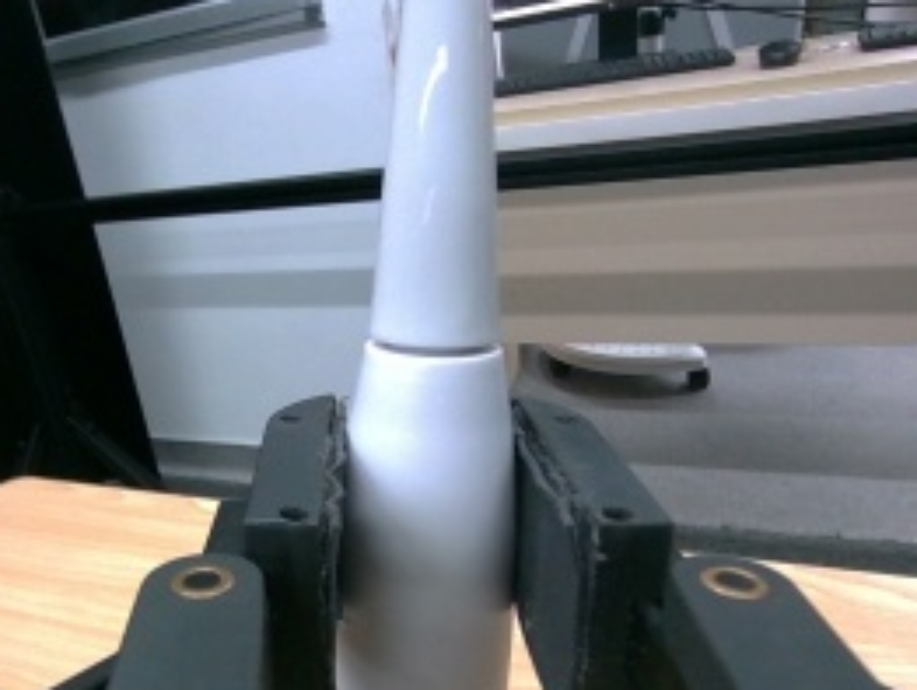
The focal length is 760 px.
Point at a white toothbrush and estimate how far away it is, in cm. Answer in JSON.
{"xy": [428, 429], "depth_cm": 8.9}
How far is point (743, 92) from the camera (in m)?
1.007
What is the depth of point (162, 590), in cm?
6.9
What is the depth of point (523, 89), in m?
1.368
